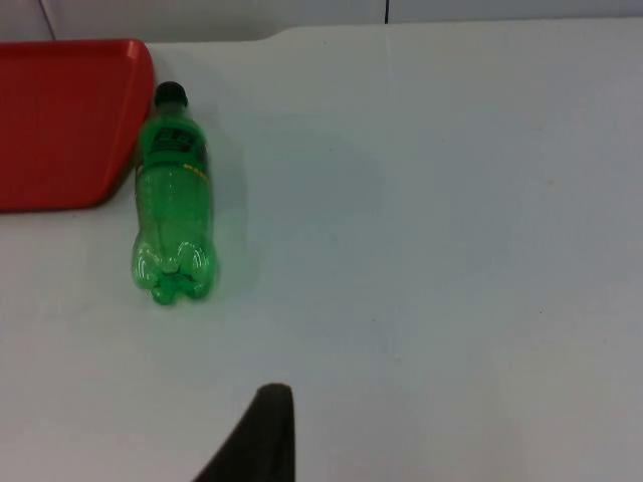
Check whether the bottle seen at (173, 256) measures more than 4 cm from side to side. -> Yep
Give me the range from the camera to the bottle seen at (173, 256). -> 446 mm
